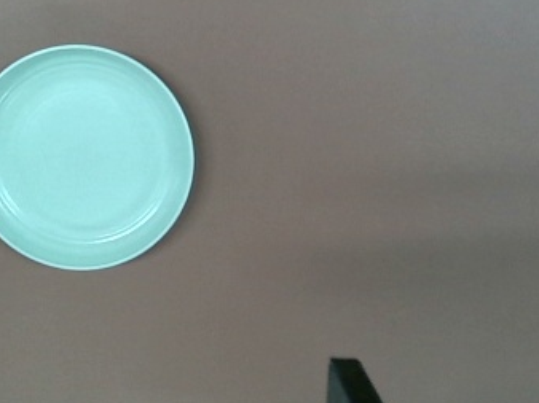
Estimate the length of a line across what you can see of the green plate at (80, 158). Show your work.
Real size: about 20.0 cm
Edges: (79, 45), (79, 269)
Size in pixels = 269 - 45 = 224 px
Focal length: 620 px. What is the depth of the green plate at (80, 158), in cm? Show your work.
Depth = focal length * real size / size in pixels = 620 * 20.0 / 224 = 55.4 cm
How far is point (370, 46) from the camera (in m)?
0.544
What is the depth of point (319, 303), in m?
0.583
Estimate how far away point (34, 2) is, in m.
0.536
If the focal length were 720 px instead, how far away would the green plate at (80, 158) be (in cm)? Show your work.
Depth = focal length * real size / size in pixels = 720 * 20.0 / 224 = 64.3 cm
